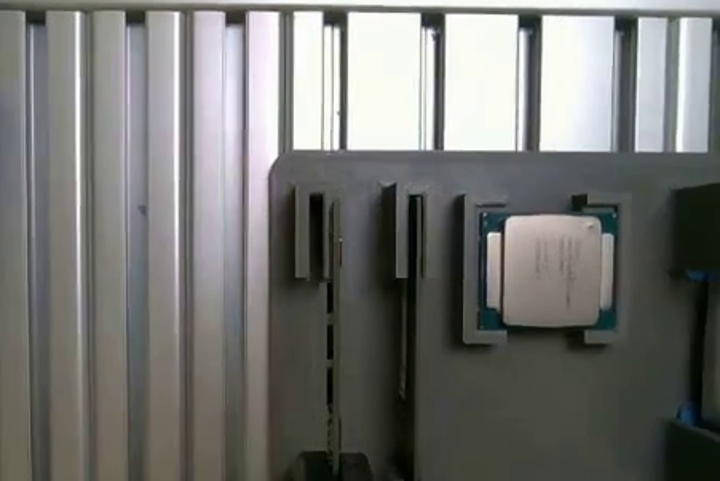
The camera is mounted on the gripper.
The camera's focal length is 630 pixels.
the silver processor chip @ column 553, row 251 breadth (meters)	0.043
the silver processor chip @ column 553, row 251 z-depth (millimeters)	235
